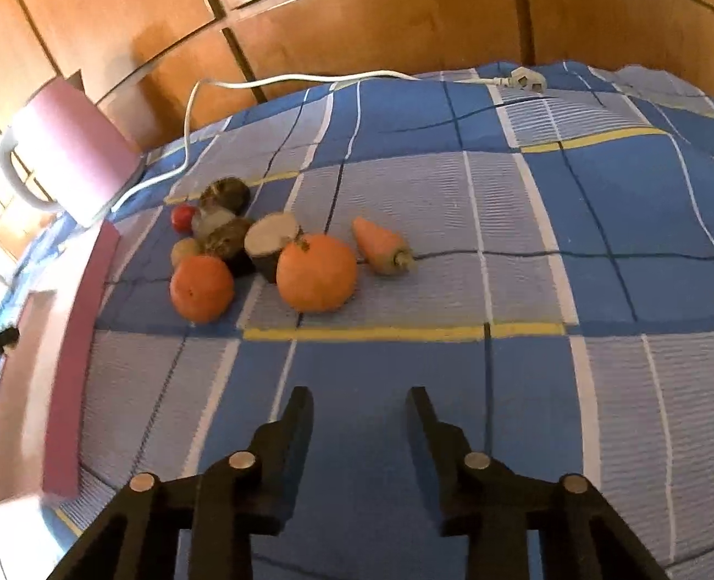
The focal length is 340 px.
Please report the distance between the lens and the plug located at (x=524, y=78).
[a] 25.3 cm [b] 52.4 cm
a
Please report the distance between the lens and the small red fruit located at (x=182, y=217).
[a] 14.1 cm [b] 25.5 cm
b
Please report the distance between the lens and the surface at (x=528, y=210).
[a] 17.9 cm [b] 10.2 cm
a
Please report the distance between the lens and the carrot located at (x=381, y=246).
[a] 5.9 cm [b] 10.0 cm [c] 17.1 cm
c
Please report the distance between the lens and the surface at (x=491, y=267).
[a] 23.8 cm [b] 16.2 cm
b
